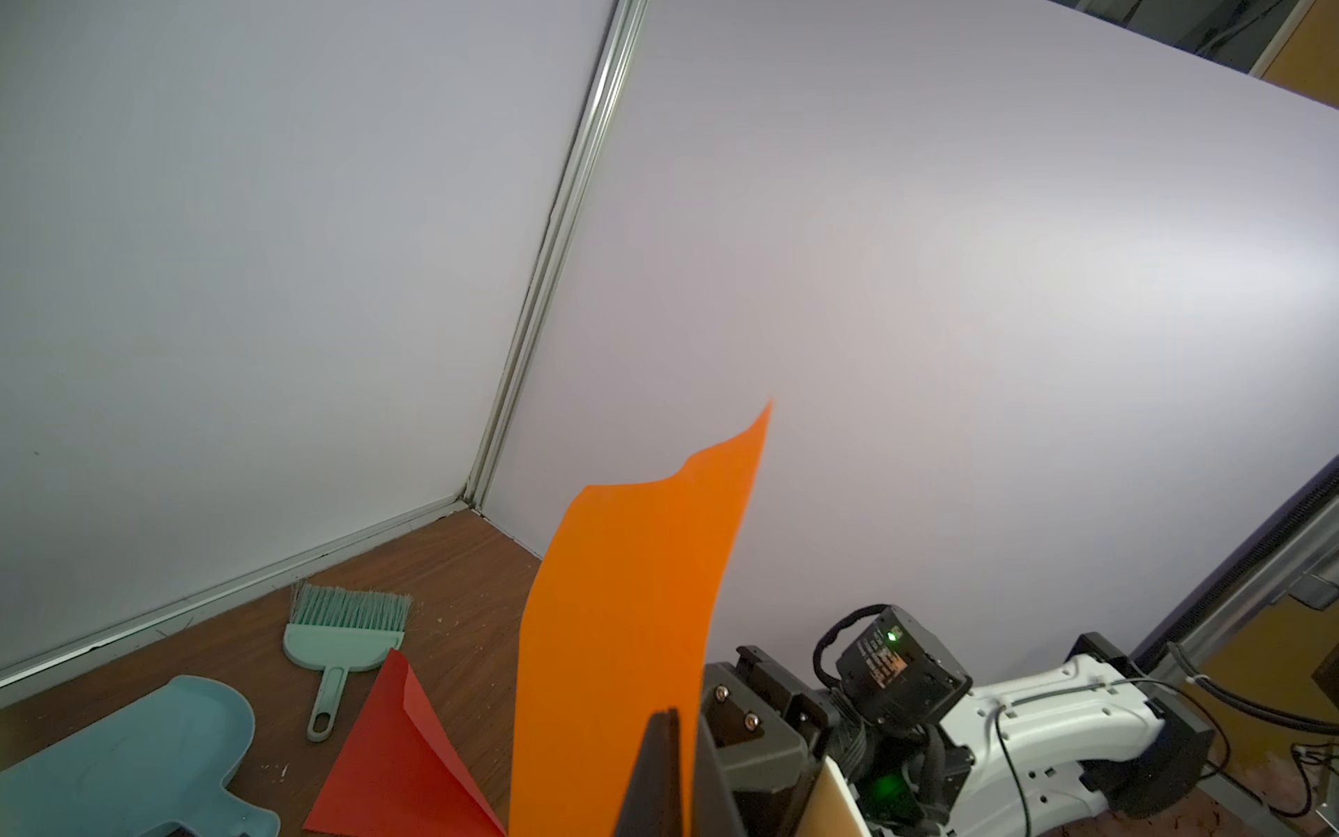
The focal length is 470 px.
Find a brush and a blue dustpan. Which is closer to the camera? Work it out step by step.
Brush: pixel (346, 626), depth: about 55.8 cm
Blue dustpan: pixel (137, 777), depth: about 38.1 cm
Compare the depths: 38.1 < 55.8
Closer to the camera: blue dustpan
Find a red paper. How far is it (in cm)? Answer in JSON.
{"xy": [402, 789], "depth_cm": 45.8}
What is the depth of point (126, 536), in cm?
42.7
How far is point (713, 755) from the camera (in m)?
0.079
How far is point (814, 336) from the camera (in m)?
0.661
